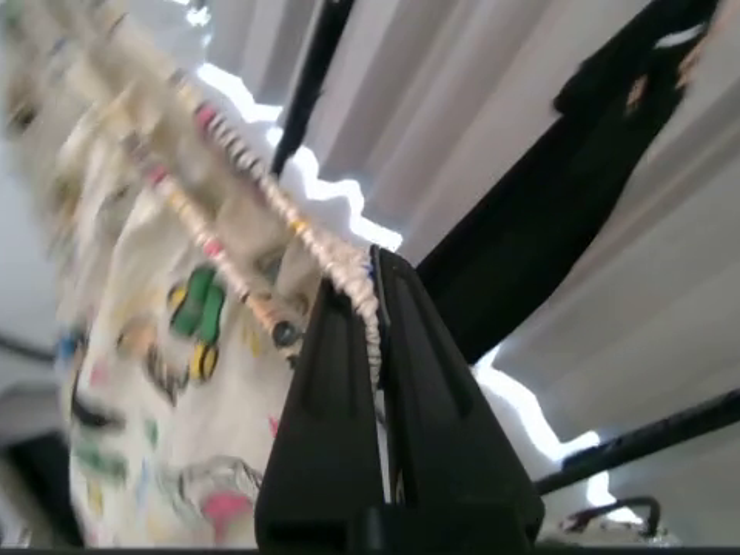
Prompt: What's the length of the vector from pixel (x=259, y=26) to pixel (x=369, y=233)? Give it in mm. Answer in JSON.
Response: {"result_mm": 684}

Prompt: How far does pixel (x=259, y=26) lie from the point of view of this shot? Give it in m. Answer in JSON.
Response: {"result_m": 1.428}

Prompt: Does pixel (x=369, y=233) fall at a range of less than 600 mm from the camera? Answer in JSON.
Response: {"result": false}

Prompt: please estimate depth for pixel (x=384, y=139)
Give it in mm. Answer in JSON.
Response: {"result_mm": 1312}

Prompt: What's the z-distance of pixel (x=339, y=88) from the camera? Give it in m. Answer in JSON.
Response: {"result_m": 1.302}

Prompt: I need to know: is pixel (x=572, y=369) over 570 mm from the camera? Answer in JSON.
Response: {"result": true}

